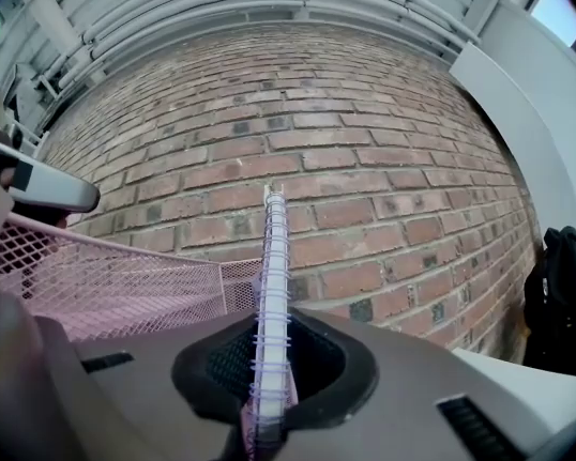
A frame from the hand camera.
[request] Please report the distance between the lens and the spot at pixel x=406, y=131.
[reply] Around 35.0 centimeters.
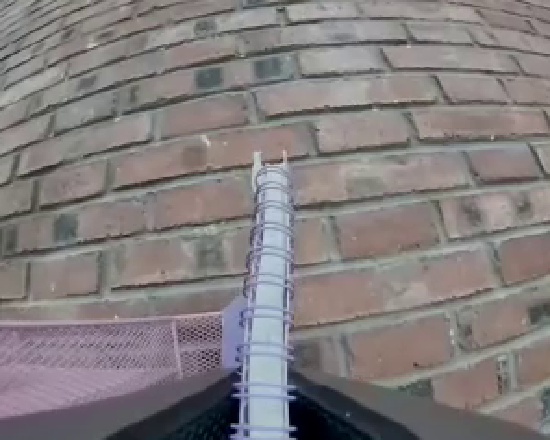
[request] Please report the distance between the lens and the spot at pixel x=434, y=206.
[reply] Around 28.0 centimeters.
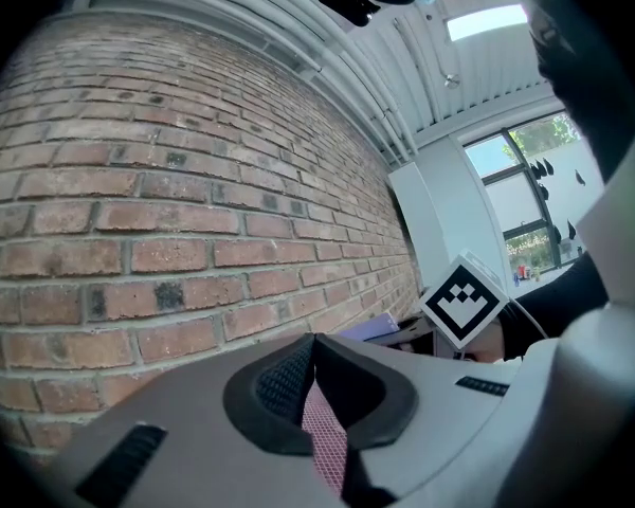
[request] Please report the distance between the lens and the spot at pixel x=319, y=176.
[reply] Around 53.0 centimeters.
